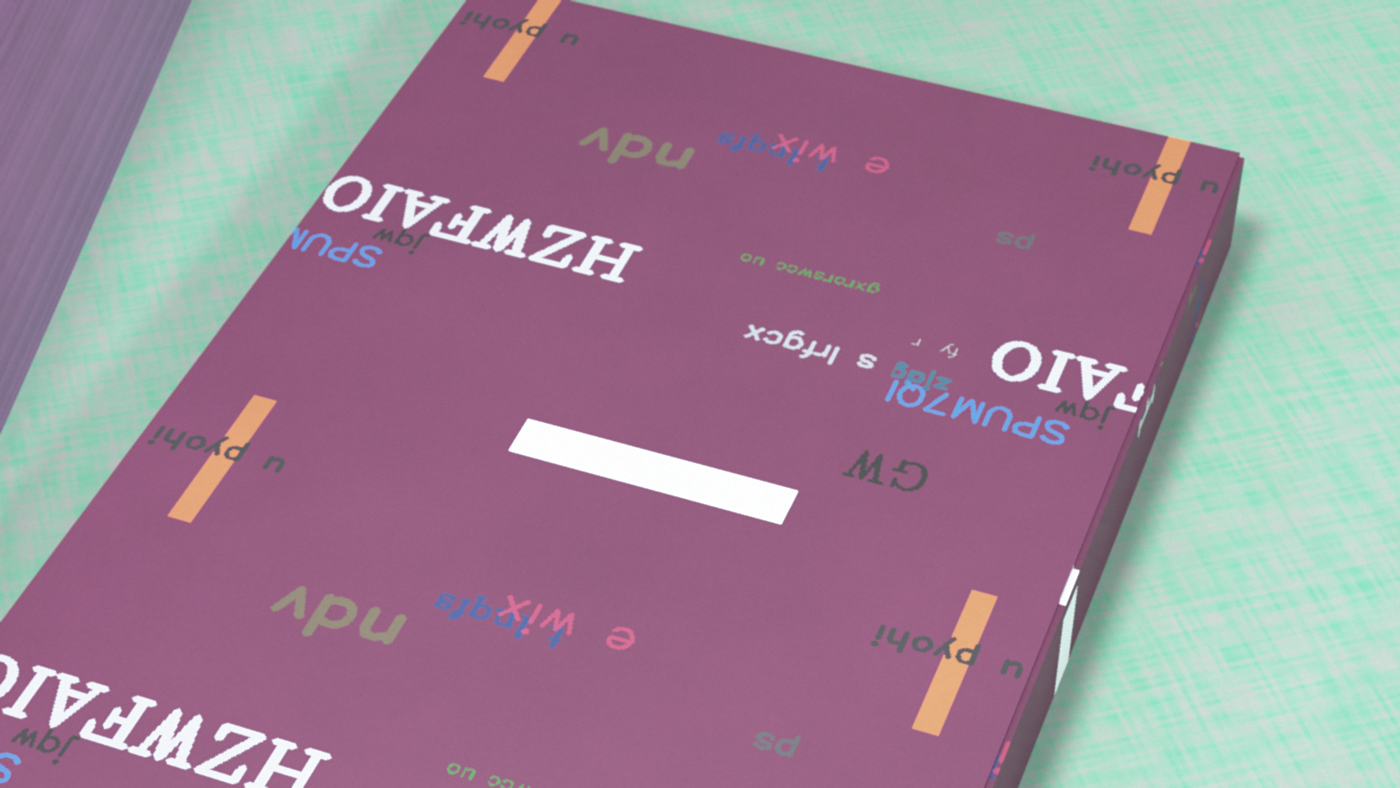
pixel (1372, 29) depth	632 millimeters
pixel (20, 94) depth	534 millimeters
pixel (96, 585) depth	483 millimeters
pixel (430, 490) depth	499 millimeters
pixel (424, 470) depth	502 millimeters
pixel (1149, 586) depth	514 millimeters
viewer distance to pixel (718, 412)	513 millimeters
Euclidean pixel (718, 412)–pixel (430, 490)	51 millimeters
